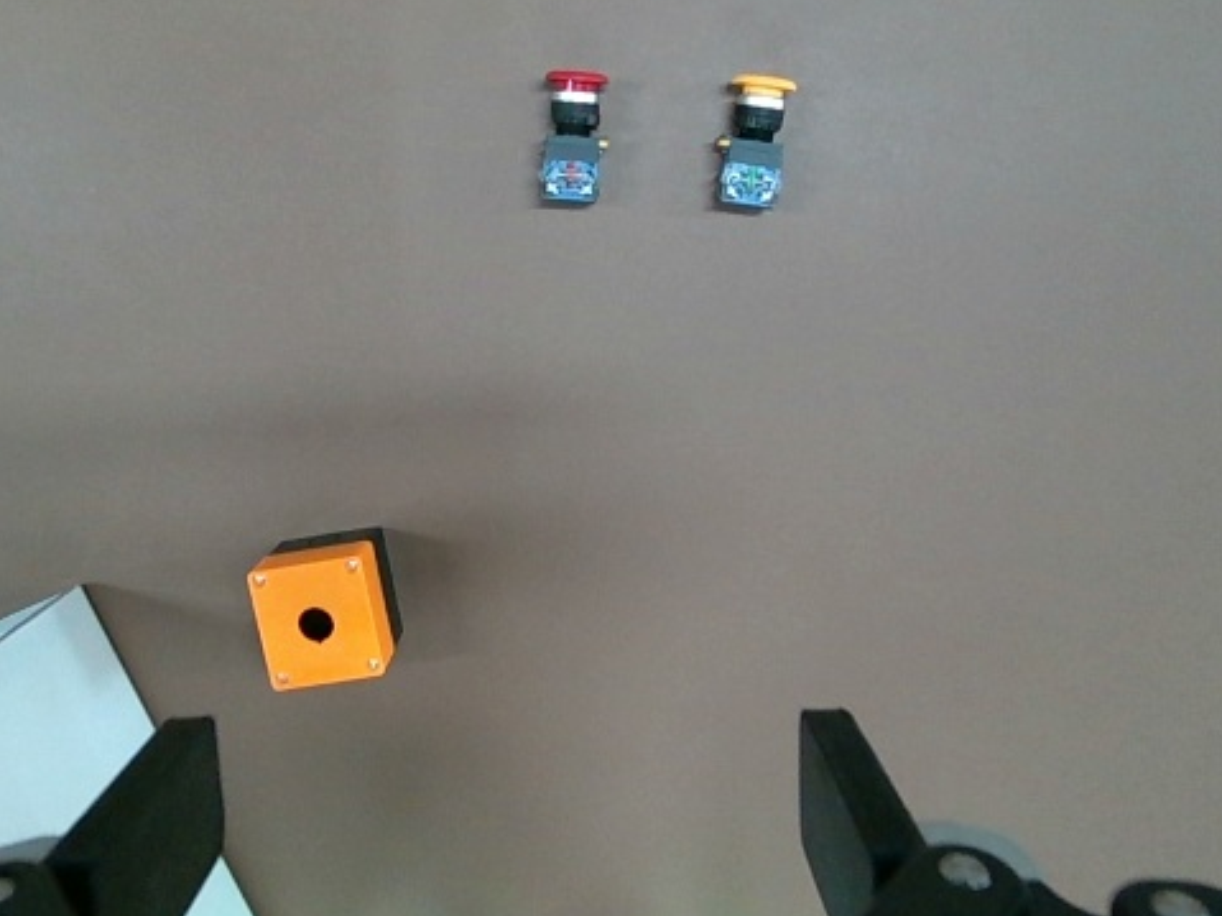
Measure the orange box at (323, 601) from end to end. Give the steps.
Physical span ≈ 8.8 cm
Edges: (312, 539), (338, 679)
Span in the image = √((338 - 312)² + (679 - 539)²) = 142 px
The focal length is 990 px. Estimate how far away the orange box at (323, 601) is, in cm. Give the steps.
Depth = focal length · physical span / span in the image = 990 · 8.8 / 142 = 61.4 cm
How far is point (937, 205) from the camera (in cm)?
61.6
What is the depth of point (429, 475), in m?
0.65
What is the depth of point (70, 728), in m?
0.59
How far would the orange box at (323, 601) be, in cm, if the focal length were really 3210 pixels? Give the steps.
Depth = focal length · physical span / span in the image = 3210 · 8.8 / 142 = 198.9 cm
